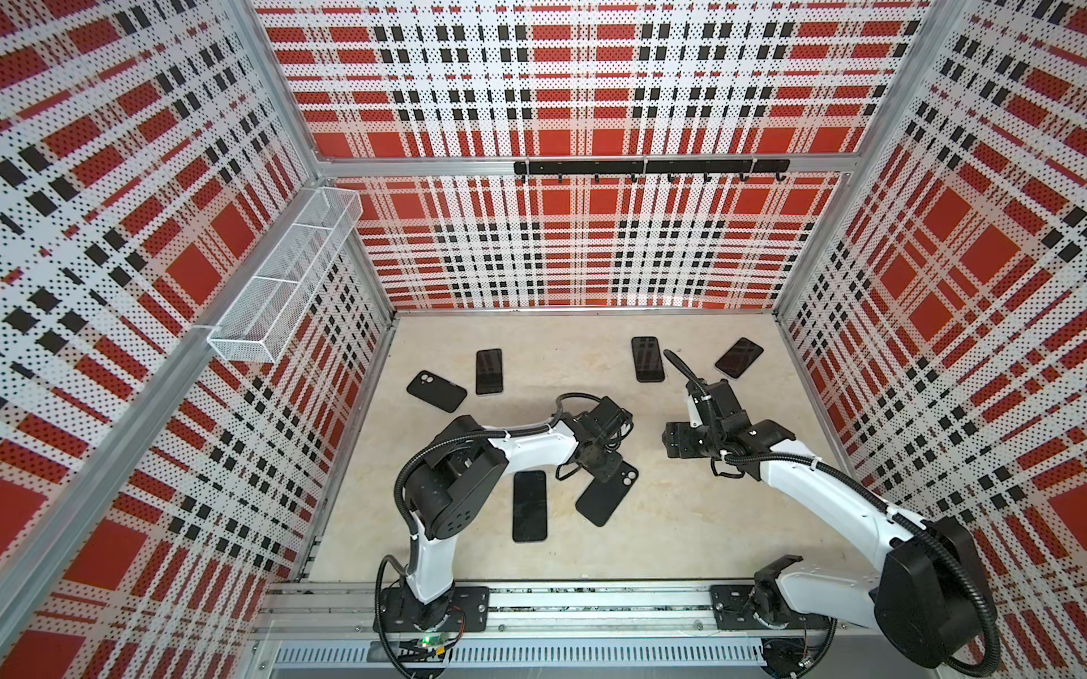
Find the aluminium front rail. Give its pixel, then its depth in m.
(322, 608), 0.764 m
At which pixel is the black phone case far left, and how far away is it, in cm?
(430, 387), 106.7 cm
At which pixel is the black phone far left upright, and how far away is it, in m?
(489, 372), 1.218 m
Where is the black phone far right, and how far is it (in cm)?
(741, 356), 115.7 cm
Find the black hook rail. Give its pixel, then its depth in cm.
(522, 168), 89.5 cm
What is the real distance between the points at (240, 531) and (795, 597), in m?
0.904
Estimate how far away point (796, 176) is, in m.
0.953
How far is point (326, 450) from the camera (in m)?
0.966
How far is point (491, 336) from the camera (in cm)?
119.8
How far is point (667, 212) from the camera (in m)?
1.041
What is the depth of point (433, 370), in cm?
110.5
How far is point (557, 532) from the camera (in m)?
0.841
